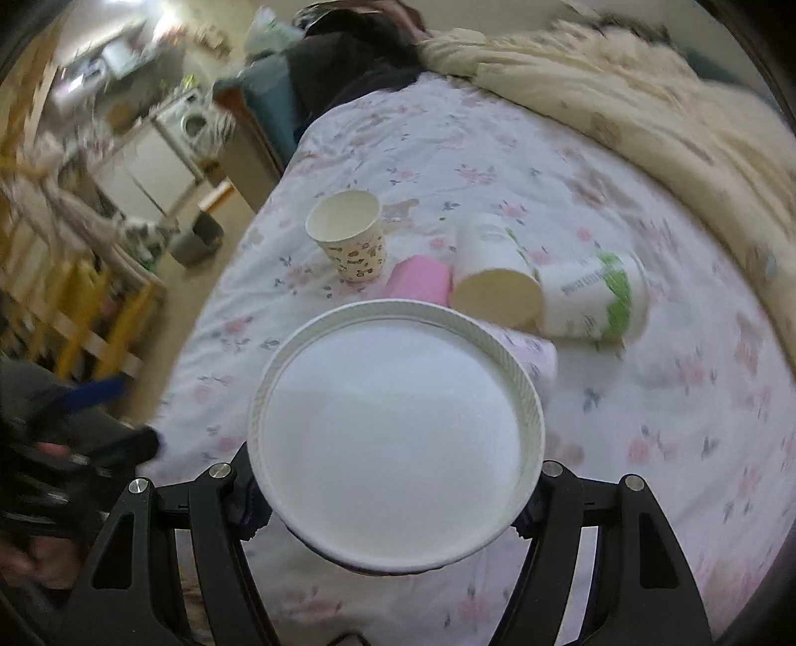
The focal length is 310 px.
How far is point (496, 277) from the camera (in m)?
0.191
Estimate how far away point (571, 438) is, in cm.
17.9
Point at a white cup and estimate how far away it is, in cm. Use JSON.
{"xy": [344, 225], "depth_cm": 25.2}
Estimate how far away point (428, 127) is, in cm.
42.7
